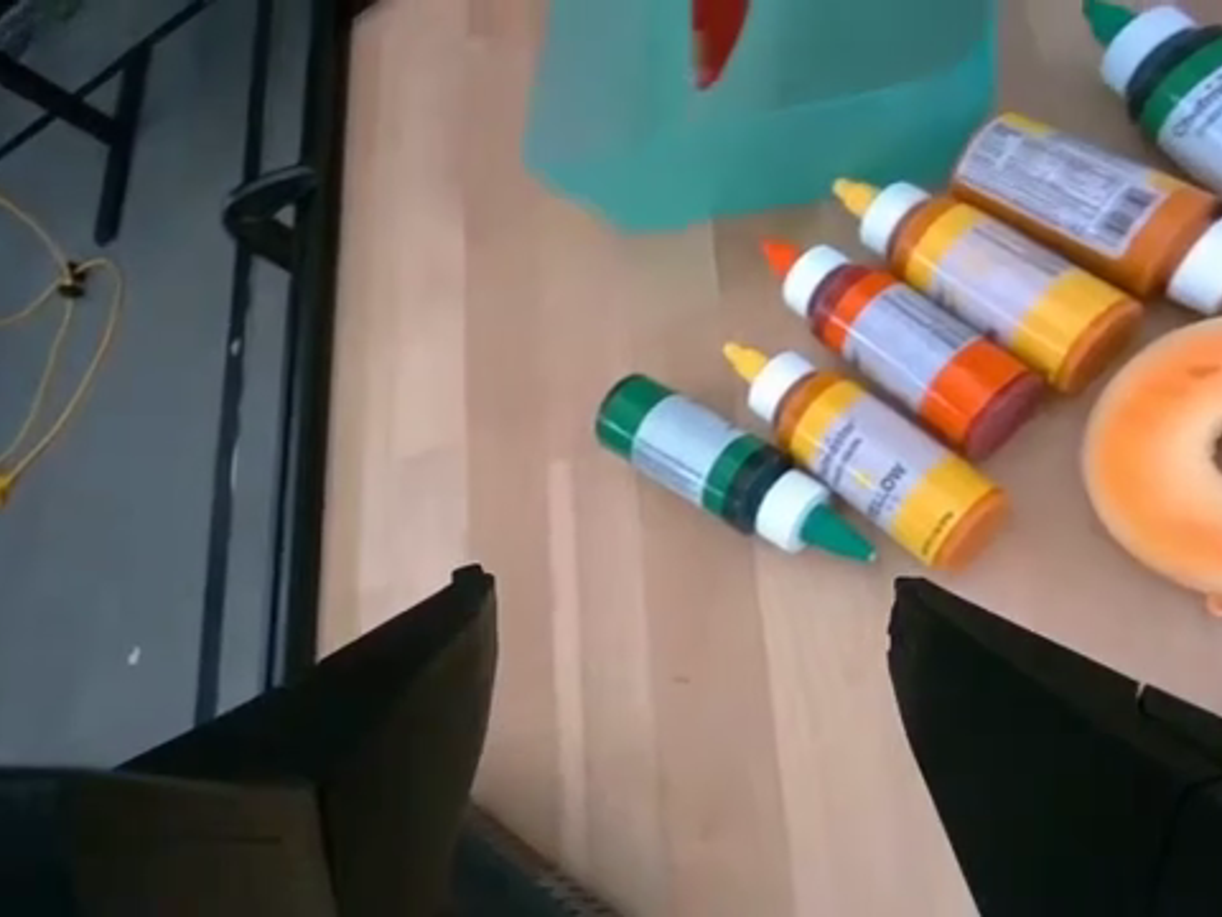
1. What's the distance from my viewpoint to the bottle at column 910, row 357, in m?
0.282m.
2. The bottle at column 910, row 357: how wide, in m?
0.034m.
